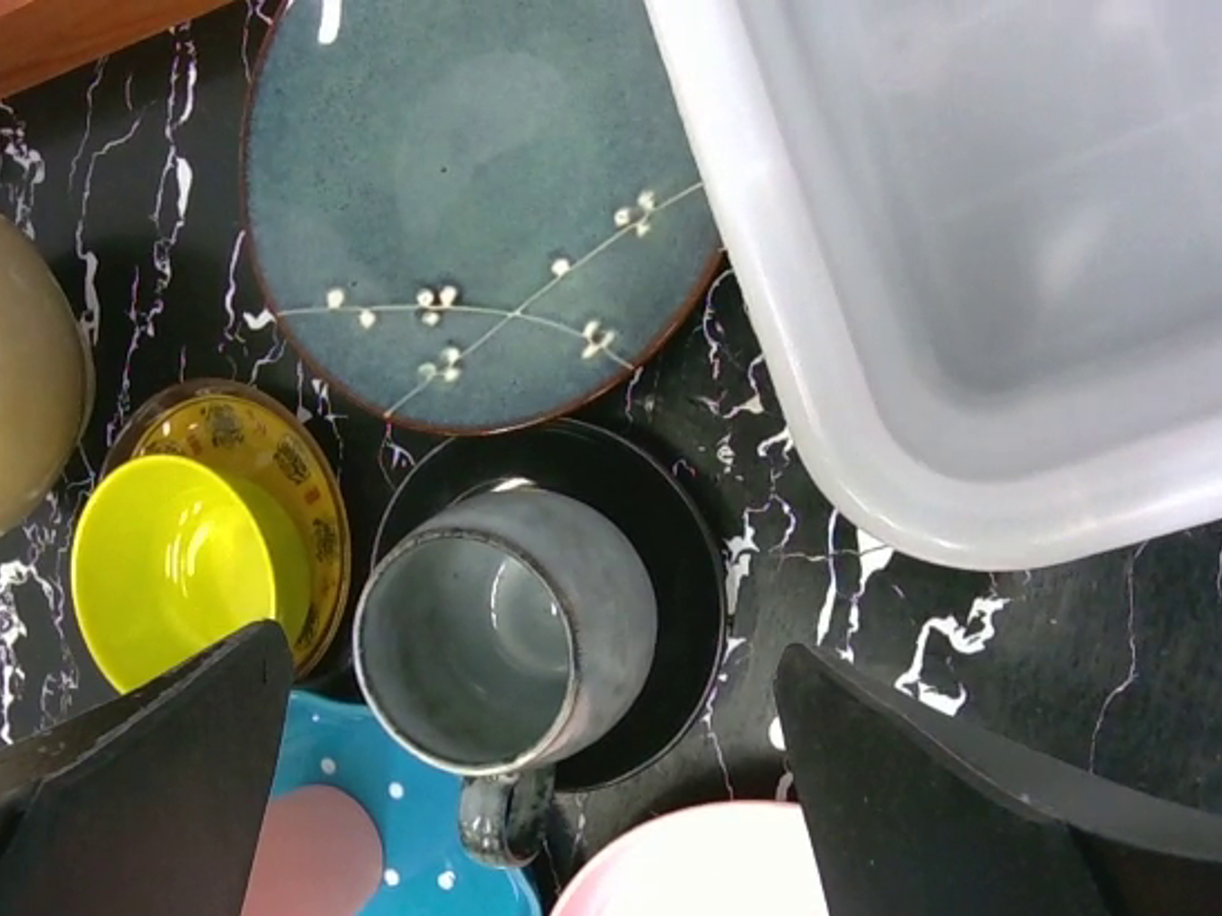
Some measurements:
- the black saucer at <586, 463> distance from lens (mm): 329
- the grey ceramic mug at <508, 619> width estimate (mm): 91
